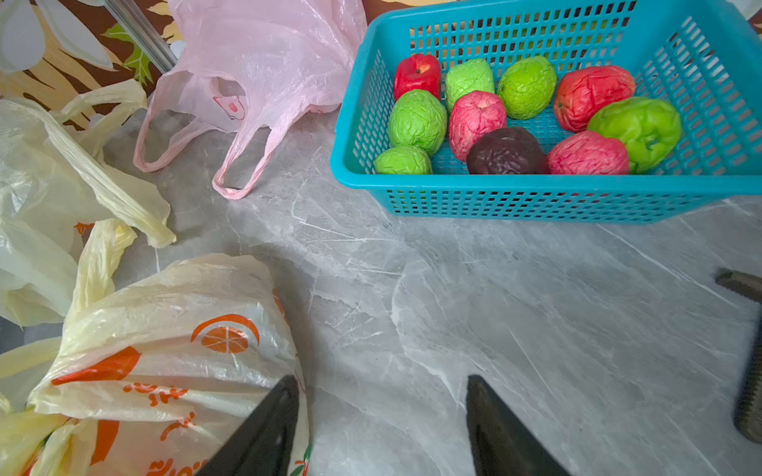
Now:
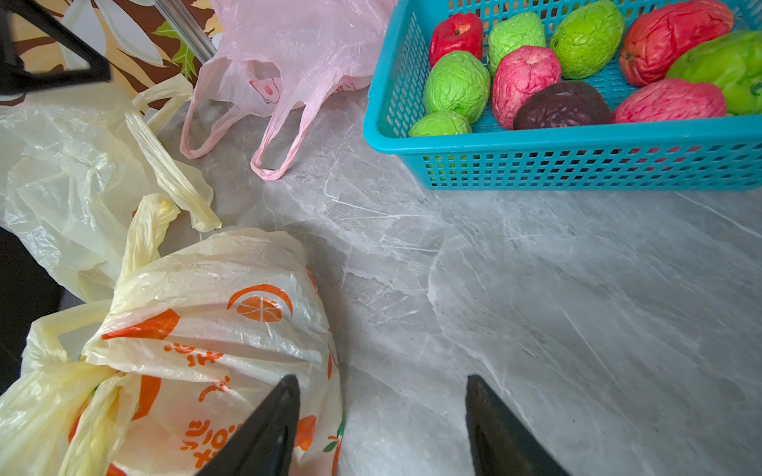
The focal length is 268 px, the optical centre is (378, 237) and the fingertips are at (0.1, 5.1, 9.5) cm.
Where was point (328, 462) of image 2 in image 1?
out of view
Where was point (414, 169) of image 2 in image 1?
[379, 198]
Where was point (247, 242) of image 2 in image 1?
[212, 270]
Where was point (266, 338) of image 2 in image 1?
[232, 369]
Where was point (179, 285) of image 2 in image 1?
[139, 320]
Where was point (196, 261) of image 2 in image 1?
[157, 294]
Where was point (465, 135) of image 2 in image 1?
[424, 175]
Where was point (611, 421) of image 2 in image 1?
[546, 425]
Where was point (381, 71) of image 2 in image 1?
[348, 105]
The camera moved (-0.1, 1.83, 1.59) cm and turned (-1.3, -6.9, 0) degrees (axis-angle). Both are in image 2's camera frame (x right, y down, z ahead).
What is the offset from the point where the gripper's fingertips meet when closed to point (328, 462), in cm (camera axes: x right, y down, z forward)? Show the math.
In image 1: out of view, so can't triangulate
Estimated depth ≈ 21.9 cm
Right of the camera ≈ -4.1 cm
Down from the camera ≈ 17.2 cm
Offset = (right, down, depth) - fingertips = (-4.1, 17.2, 21.9) - (0.1, 5.1, 9.5) = (-4.2, 12.1, 12.4) cm
Would the fingertips close on that exact spot? no
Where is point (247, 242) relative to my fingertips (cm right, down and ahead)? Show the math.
In image 1: (212, 270)
Lens distortion: small, but non-square pixels can throw off triangulation
Estimated depth ≈ 24.6 cm
Right of the camera = (x - centre x) · depth / focal length = (247 - 378) · 24.6 / 268 = -12.0 cm
Down from the camera = (y - centre y) · depth / focal length = (242 - 237) · 24.6 / 268 = 0.5 cm
Offset = (right, down, depth) - fingertips = (-12.0, 0.5, 24.6) - (0.1, 5.1, 9.5) = (-12.1, -4.6, 15.1) cm
Would the fingertips close on that exact spot? no
